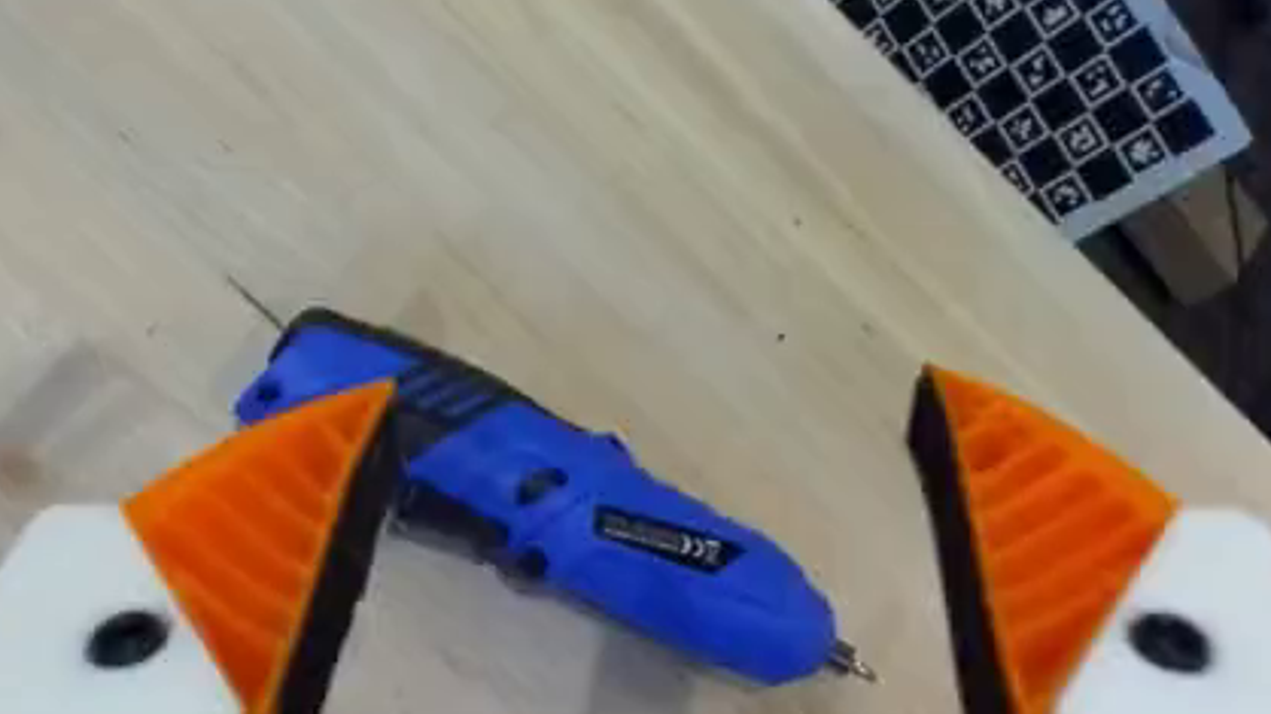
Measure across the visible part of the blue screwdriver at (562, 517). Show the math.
Real size ≈ 5.4 cm
Opposite edges: (529, 584), (606, 432)
Size in the image = √((606 - 529)² + (584 - 432)²) = 170 px
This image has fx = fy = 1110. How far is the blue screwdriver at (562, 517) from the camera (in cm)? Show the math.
Depth = focal length · real size / size in the image = 1110 · 5.4 / 170 = 35.3 cm
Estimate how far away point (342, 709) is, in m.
0.33
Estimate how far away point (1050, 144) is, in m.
1.43
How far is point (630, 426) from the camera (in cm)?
40.9
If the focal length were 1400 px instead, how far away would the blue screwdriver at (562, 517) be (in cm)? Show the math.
Depth = focal length · real size / size in the image = 1400 · 5.4 / 170 = 44.5 cm
